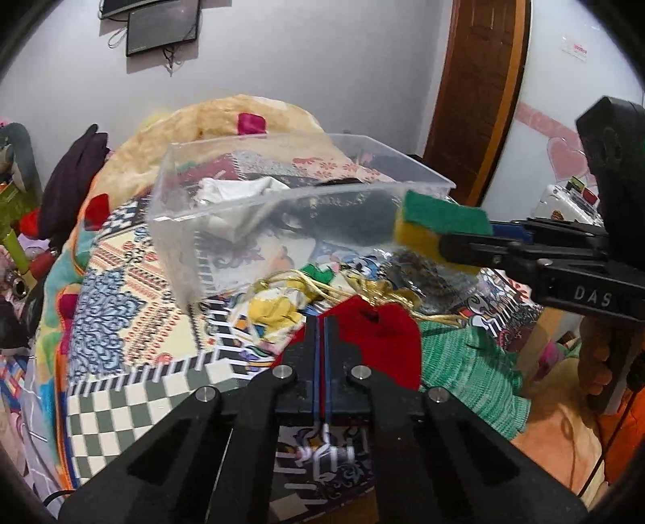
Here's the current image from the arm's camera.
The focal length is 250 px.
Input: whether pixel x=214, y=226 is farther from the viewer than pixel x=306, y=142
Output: Nope.
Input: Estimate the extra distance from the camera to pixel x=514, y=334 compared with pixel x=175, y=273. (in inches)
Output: 1.3 inches farther.
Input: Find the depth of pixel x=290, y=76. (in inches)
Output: The camera is 47.1 inches from pixel x=290, y=76.
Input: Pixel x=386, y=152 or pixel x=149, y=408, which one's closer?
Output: pixel x=149, y=408
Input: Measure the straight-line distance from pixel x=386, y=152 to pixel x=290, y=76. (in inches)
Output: Around 54.1 inches, point to point.
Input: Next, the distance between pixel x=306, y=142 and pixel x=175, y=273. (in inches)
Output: Roughly 8.8 inches in a straight line.
